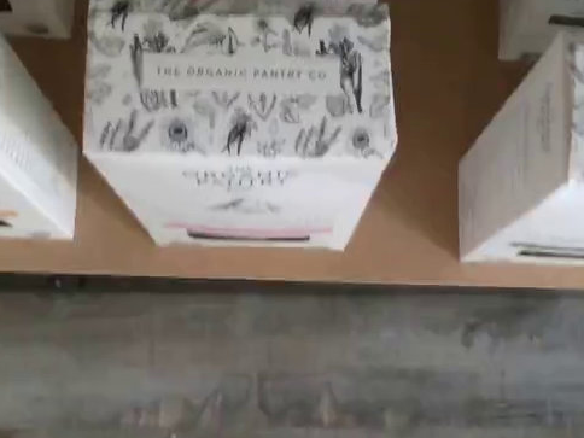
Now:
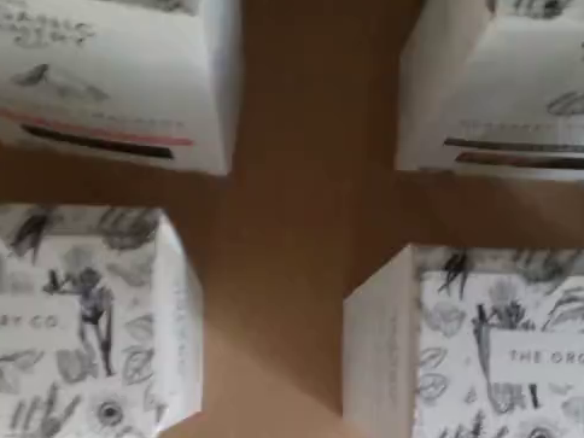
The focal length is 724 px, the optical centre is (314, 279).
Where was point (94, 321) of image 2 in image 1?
[350, 75]
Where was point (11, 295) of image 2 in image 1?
[295, 56]
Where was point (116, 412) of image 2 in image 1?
[364, 138]
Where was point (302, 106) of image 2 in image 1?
[421, 8]
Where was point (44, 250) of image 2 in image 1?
[315, 26]
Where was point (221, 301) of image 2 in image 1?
hidden
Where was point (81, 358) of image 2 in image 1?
[342, 101]
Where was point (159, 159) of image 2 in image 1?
hidden
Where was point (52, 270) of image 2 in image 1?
[321, 40]
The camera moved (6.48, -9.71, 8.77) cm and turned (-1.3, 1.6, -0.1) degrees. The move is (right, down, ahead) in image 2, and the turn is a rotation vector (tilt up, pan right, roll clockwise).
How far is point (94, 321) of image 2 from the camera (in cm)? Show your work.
Match in image 1: (350, 75)
Lens distortion: small
Without the rotation = (350, 75) rotated by (1.3, -1.6, 0.1) degrees = (330, 57)
Disparity in y = 57 - 321 = -264 px
Pixels from centre = 57 - 279 = -222 px
Depth = (focal length × move down - pixels from centre × move ahead) / disparity = (724 × (-9.71) - (-222) × 8.77) / (-264) = (-7030.04 - (-1946.94)) / (-264) = -5083.1 / (-264) = 19.3 cm
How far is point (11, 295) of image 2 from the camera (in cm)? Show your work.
Match in image 1: (295, 56)
Lens distortion: small
Without the rotation = (295, 56) rotated by (1.3, -1.6, 0.1) degrees = (275, 38)
Disparity in x = 275 - 11 = 264 px
Pixels from centre = 275 - 314 = -39 px
Depth = (focal length × move right - pixels from centre × move ahead) / disparity = (724 × 6.48 - (-39) × 8.77) / 264 = (4691.52 - (-342.03)) / 264 = 5033.55 / 264 = 19.1 cm
